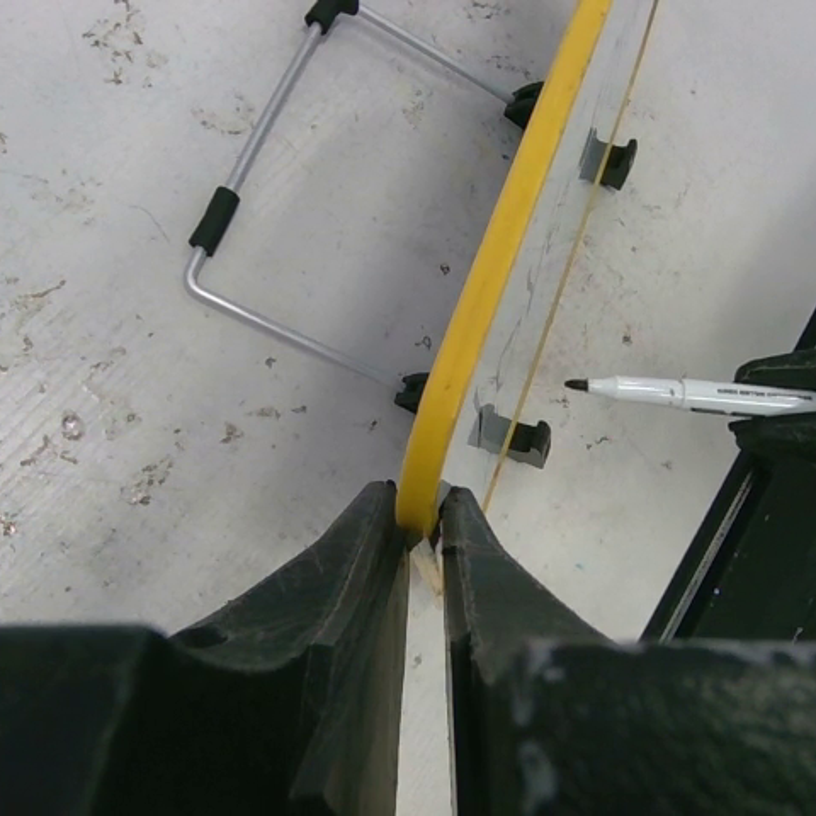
- What's the camera depth reading for the marker at (692, 395)? No need to be exact.
- Estimated at 22 centimetres.
- State whether the marker at (692, 395) appears left or right of the gripper.
- Right, no doubt.
